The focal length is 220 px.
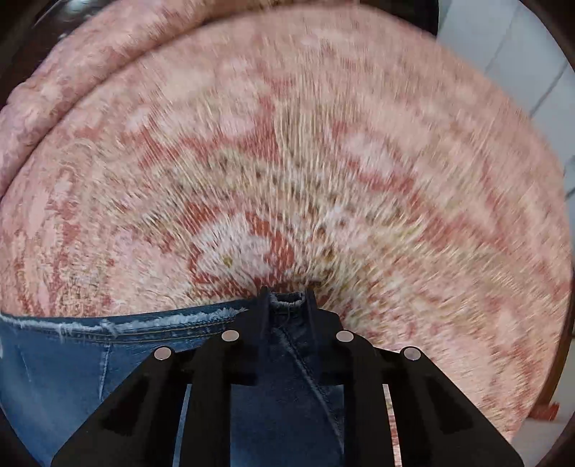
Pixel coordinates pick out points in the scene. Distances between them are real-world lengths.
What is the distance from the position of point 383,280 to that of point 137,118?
1.049ft

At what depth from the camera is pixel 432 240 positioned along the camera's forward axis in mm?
152

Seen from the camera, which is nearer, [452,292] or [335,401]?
[335,401]

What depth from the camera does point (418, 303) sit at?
0.136 m

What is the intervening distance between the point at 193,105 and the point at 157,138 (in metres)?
0.057

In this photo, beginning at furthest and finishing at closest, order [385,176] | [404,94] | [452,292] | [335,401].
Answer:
[404,94] → [385,176] → [452,292] → [335,401]

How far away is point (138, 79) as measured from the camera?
0.239m

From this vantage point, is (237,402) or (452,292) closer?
(237,402)

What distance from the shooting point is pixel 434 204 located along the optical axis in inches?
6.43

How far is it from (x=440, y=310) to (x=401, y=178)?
114 mm

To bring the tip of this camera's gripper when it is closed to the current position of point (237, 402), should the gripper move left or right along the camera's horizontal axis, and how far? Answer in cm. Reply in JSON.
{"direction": "left", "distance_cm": 3.3}

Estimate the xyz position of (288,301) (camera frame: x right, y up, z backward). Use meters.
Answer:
(0.001, -0.037, -0.134)

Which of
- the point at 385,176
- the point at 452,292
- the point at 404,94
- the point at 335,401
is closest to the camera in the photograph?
the point at 335,401

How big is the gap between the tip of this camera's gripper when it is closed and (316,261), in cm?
3.3

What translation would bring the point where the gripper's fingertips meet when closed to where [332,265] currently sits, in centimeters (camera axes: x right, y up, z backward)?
(2.9, 2.0, -1.5)

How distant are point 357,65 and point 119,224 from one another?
362mm

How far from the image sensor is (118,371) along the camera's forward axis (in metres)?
0.113

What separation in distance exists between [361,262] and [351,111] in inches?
6.29

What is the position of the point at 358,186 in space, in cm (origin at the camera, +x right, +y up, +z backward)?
(5.6, 4.3, -16.5)

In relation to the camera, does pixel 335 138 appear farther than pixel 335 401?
Yes

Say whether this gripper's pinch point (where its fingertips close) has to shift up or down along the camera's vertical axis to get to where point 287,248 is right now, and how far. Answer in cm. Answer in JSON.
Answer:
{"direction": "up", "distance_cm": 3.1}

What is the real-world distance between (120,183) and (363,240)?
22.3cm

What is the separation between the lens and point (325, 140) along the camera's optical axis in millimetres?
181

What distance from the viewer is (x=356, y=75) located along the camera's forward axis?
228mm

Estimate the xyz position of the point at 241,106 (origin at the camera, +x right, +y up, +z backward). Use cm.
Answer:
(-4.8, 14.1, -19.7)

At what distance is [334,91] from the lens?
0.210 meters

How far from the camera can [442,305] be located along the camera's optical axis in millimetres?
135
